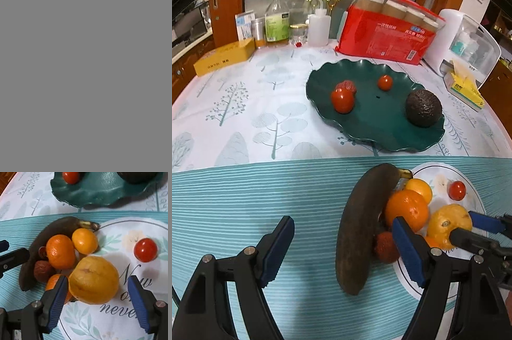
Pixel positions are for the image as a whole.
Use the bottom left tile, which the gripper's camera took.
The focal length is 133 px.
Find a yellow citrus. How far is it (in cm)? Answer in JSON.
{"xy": [94, 280], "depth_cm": 11.4}
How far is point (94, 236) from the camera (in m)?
0.17
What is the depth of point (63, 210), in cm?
23.7
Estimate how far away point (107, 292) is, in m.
0.12
